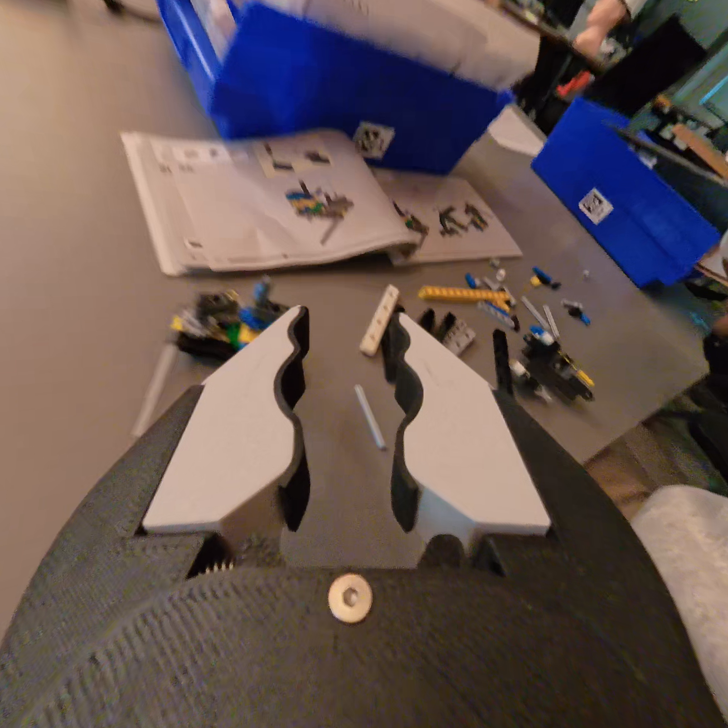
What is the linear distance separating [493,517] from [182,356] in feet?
0.569

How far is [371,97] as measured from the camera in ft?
0.957

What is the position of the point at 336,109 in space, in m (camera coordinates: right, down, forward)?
(-0.023, -0.211, 0.291)

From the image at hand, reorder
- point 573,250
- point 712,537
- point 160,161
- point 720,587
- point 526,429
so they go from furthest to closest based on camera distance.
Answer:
point 573,250
point 160,161
point 712,537
point 720,587
point 526,429

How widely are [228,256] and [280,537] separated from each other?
6.46 inches

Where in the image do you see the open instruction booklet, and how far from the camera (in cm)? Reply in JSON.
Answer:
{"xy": [260, 206], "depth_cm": 25.9}

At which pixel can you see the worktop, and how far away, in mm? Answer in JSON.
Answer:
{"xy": [39, 196], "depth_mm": 196}

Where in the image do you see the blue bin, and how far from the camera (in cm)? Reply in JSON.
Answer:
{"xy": [336, 88], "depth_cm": 27.3}

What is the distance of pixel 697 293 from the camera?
2.331ft

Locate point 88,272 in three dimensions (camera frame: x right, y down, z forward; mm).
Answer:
(-146, -50, 188)

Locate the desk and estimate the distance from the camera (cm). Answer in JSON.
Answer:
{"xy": [39, 244], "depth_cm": 18.4}

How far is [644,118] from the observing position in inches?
139.07

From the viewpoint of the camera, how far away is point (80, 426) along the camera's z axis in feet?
0.510

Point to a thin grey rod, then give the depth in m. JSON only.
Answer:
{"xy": [370, 416], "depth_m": 0.216}

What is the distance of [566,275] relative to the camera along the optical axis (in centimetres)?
44.4

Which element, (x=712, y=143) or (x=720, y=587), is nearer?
(x=720, y=587)

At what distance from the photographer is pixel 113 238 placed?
204 millimetres

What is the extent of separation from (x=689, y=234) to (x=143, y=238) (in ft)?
1.976

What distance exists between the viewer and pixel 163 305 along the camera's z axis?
0.198 metres

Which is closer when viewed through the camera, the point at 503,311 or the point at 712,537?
the point at 712,537

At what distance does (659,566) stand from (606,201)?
0.514 m

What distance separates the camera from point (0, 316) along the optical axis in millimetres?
161
